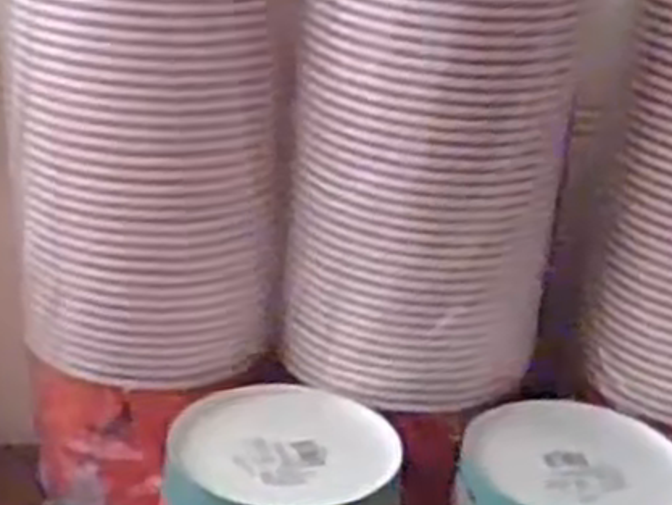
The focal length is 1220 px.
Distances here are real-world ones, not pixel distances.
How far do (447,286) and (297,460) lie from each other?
13.5 centimetres

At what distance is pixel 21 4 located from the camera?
0.698 metres

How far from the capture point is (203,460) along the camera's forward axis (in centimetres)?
68.4

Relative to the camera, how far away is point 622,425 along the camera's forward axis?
2.493ft

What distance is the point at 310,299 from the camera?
2.473 ft

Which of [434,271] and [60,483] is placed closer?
[434,271]

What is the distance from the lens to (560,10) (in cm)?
65.0

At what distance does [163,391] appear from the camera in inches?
30.70

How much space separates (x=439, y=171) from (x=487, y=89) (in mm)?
55

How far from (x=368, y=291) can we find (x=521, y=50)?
0.170 metres

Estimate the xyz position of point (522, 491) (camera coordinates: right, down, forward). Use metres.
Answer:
(0.108, 0.138, 0.703)

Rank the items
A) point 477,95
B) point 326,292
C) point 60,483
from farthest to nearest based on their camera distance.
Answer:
point 60,483, point 326,292, point 477,95

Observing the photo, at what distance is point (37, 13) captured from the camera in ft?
2.252

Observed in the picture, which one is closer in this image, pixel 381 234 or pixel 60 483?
pixel 381 234

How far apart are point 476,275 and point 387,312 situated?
5.7cm

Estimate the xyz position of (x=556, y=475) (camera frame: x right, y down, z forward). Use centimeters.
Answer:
(13.1, 13.2, 72.4)

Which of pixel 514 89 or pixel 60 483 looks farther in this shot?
pixel 60 483

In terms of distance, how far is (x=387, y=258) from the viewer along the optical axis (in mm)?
715

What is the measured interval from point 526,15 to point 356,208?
14.9 centimetres

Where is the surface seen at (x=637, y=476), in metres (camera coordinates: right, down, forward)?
(0.177, 0.132, 0.714)

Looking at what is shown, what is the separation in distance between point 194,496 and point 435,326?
0.178 metres

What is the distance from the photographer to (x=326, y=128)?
705mm

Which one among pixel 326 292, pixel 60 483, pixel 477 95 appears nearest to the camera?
pixel 477 95
